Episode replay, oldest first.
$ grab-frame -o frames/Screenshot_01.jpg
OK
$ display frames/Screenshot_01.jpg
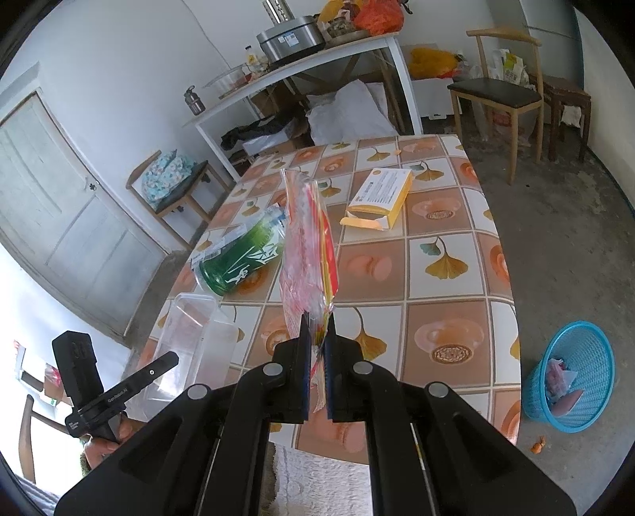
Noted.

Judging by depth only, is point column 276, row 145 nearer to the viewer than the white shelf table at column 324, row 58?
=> No.
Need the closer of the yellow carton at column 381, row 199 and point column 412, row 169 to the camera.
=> The yellow carton at column 381, row 199.
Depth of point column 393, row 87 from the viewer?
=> 126.2cm.
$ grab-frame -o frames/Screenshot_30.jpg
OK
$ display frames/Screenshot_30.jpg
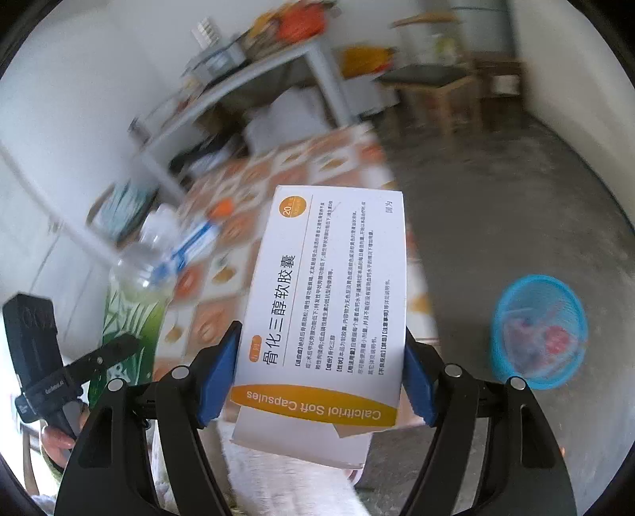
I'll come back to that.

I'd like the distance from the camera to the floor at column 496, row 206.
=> 74.5cm.
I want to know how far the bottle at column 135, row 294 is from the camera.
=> 16.7cm.
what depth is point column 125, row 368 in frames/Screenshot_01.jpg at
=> 117.7cm.
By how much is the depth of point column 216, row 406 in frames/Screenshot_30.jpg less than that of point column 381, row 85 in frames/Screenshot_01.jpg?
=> 109.3cm.
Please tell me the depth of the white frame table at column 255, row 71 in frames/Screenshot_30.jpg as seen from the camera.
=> 74.6cm.
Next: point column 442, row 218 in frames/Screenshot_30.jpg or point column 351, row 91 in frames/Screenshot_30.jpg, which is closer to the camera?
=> Point column 442, row 218 in frames/Screenshot_30.jpg.
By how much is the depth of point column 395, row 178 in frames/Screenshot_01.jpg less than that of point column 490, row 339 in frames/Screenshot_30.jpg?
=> 17.0cm.
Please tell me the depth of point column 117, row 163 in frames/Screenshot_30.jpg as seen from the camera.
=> 132.6cm.
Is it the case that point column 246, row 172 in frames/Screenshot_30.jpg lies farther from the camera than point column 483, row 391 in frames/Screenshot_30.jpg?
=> Yes.
